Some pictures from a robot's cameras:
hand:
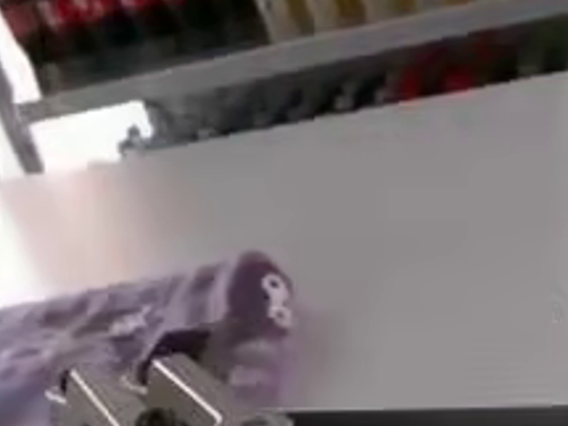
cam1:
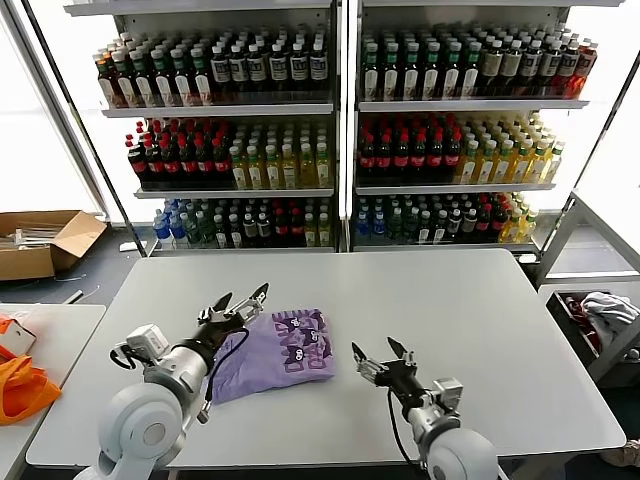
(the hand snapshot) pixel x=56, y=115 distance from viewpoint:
139cm
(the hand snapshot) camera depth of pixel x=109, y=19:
127cm
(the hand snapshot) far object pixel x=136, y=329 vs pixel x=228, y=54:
pixel x=228, y=54
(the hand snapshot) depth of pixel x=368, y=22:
111cm
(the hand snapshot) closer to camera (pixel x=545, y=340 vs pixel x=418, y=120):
pixel x=545, y=340
